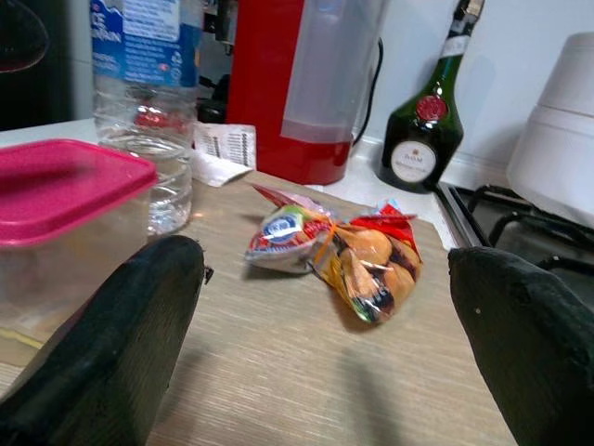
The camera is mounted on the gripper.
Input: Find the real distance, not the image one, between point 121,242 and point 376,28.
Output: 34.7 centimetres
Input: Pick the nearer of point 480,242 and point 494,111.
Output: Point 480,242
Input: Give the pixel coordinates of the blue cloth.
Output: Not in frame
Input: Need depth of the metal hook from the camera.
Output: No metal hook in this image
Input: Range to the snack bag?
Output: 23.1 centimetres
